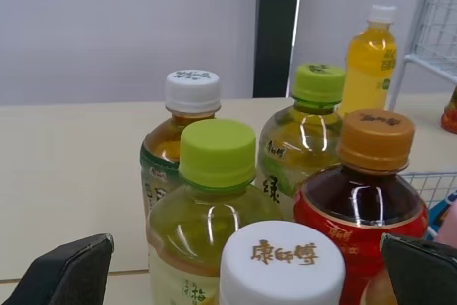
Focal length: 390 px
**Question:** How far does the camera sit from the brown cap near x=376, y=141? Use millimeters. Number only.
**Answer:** 156

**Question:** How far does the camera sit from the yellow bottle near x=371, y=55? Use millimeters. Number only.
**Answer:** 463

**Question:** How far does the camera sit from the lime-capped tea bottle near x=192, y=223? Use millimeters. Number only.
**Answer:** 154

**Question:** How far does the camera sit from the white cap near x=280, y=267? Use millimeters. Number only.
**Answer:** 89

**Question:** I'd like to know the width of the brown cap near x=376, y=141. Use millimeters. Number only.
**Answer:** 28

